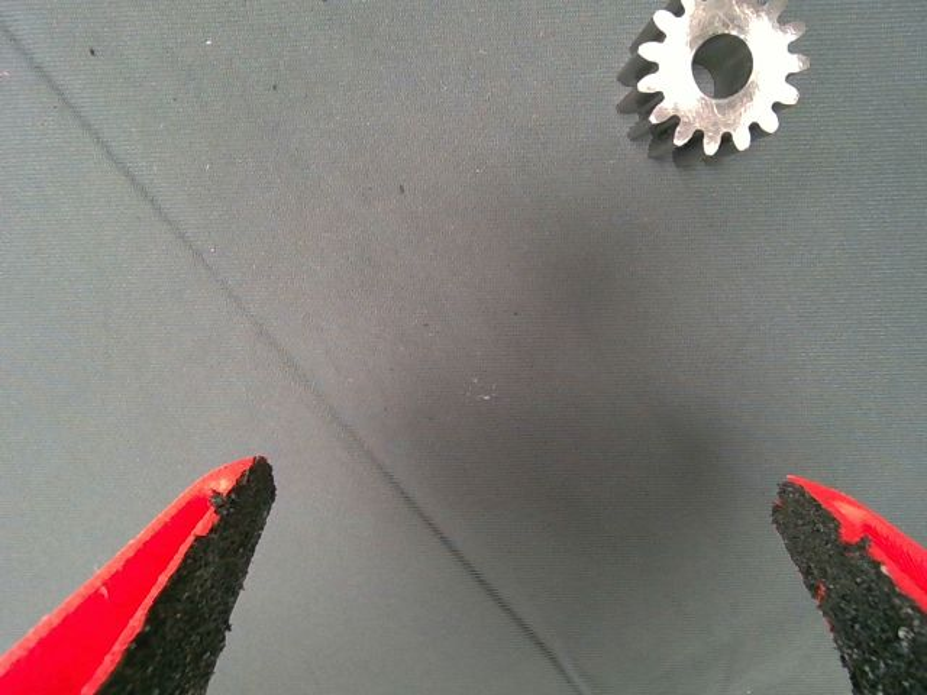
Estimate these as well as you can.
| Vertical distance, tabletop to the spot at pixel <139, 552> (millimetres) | 113 |
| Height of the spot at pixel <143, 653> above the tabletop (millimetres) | 122 |
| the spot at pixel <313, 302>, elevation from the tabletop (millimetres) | 0 |
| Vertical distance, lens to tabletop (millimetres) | 175 |
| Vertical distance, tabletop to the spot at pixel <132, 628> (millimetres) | 123 |
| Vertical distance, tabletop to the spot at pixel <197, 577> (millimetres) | 111 |
